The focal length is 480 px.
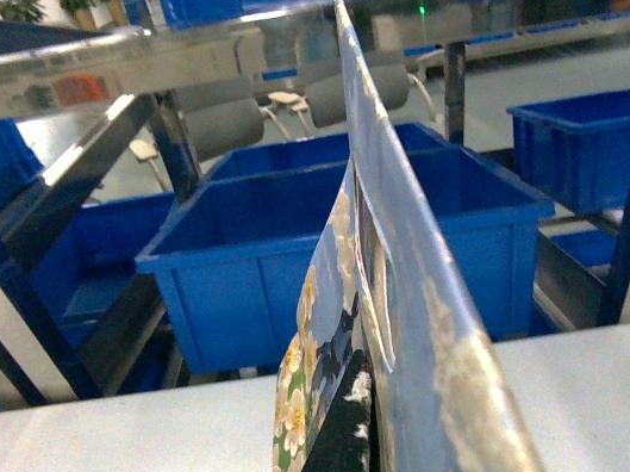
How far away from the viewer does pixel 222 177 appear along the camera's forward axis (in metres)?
1.01

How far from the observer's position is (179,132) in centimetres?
111.1

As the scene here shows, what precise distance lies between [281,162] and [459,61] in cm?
44.8

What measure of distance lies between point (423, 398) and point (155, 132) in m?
1.14

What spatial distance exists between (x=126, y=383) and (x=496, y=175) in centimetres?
58.3

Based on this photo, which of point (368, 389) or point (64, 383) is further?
point (64, 383)

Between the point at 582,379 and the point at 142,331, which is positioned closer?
the point at 582,379

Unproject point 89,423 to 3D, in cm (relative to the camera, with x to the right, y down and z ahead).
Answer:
(-24.4, 20.5, 51.5)

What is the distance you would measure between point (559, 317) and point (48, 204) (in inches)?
28.70

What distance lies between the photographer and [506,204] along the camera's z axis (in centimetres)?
59.8

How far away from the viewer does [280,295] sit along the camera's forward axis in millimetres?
566

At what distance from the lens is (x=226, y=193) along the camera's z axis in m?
0.86

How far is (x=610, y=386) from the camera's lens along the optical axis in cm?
44.2

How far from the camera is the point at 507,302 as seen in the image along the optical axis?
1.866 feet

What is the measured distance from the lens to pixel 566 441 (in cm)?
40.7

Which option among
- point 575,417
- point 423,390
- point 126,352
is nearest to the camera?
point 423,390

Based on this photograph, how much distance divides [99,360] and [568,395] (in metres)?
0.59

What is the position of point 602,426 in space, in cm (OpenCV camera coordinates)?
(25.7, 17.0, 41.3)

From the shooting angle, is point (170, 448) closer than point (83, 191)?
Yes

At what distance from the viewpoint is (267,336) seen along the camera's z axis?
1.934 feet

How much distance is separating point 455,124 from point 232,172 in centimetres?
51.4

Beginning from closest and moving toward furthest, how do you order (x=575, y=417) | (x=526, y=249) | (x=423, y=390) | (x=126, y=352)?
1. (x=423, y=390)
2. (x=575, y=417)
3. (x=526, y=249)
4. (x=126, y=352)

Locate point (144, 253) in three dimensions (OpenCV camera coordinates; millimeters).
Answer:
(-203, 21, 577)
